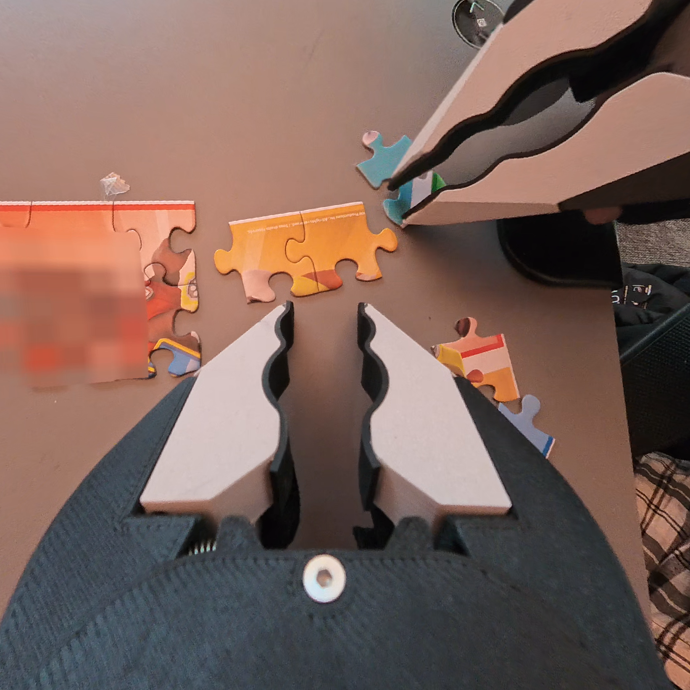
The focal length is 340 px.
Q1. quick q: point (287, 323) farther from cam than point (369, 63)? Yes or no?
A1. no

Q2. From this vantage point, how far off is point (629, 535)? Use a full sentence.
A2. From the viewpoint of this photo, point (629, 535) is 17.4 centimetres away.

Q3. Is point (297, 38) out past 30 centimetres from the camera? Yes or no?
A3. no

Q4. please estimate depth for point (408, 195)
Use a full sentence.
A4. Seen from the camera, point (408, 195) lies at a depth of 17.2 centimetres.

Q5. Depth estimate for point (328, 213), please. Use a full sentence.
A5. The camera depth at point (328, 213) is 16.3 centimetres.

